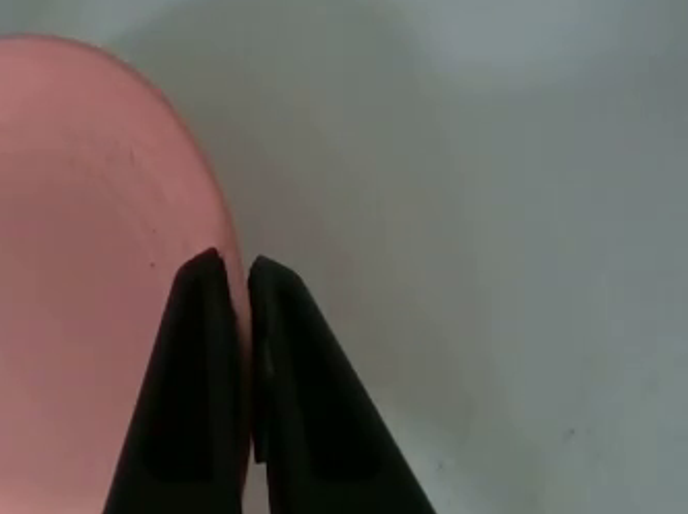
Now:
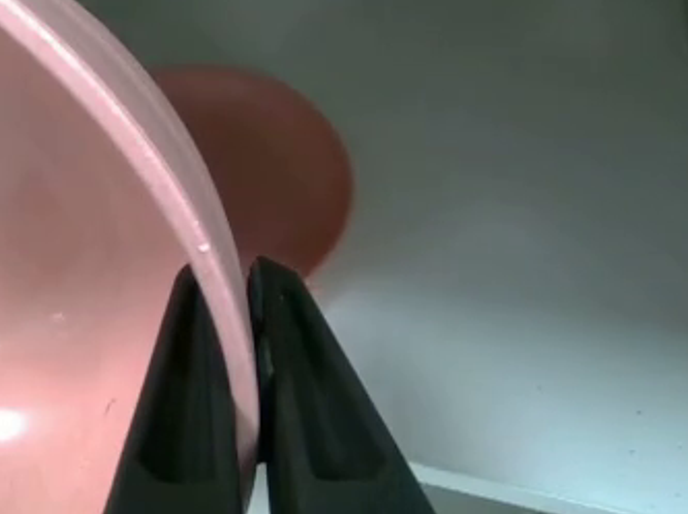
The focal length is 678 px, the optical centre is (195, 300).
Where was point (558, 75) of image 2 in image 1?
out of view
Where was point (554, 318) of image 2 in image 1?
out of view
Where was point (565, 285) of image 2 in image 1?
out of view
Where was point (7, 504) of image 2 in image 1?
out of view
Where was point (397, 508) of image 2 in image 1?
on the gripper
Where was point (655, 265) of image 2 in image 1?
out of view
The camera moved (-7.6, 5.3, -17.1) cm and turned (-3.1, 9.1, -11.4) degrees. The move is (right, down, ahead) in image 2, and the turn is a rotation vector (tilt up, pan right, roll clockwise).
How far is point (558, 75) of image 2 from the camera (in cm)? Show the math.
Match in image 1: out of view, so can't triangulate
Depth by eye ≈ 32.6 cm
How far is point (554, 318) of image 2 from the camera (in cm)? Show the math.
Match in image 1: out of view, so can't triangulate
Depth by eye ≈ 26.2 cm
